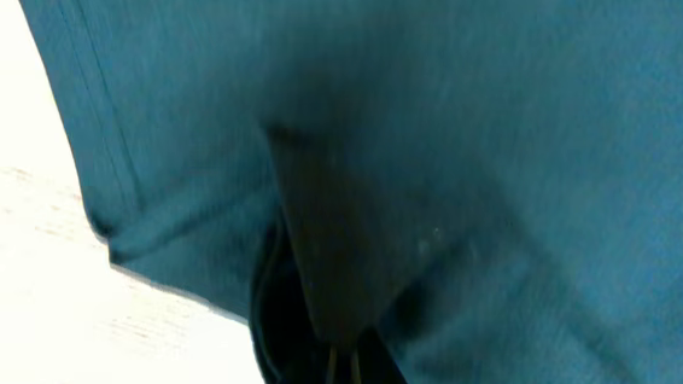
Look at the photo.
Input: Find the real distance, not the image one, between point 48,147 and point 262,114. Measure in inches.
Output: roughly 3.3 in
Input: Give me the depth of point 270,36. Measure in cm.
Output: roughly 12.2 cm
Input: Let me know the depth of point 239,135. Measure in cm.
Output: roughly 13.0 cm
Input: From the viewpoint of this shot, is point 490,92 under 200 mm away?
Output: yes
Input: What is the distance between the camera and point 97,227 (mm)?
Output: roughly 149 mm
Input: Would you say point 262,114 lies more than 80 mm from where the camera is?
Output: yes
